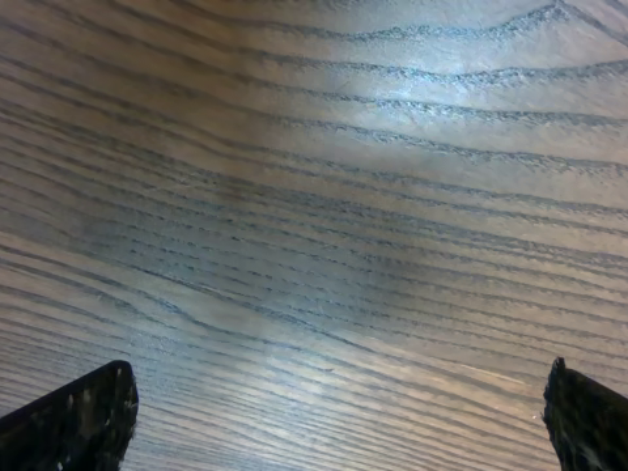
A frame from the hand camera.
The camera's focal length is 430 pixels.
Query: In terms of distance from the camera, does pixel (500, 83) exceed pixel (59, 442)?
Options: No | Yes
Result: Yes
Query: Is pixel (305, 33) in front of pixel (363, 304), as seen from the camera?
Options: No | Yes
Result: Yes
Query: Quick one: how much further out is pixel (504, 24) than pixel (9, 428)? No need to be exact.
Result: 0.05 meters
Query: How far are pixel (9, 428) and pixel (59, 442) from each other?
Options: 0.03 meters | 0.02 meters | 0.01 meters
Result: 0.01 meters
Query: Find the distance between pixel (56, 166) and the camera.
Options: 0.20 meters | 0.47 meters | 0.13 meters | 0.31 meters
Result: 0.13 meters
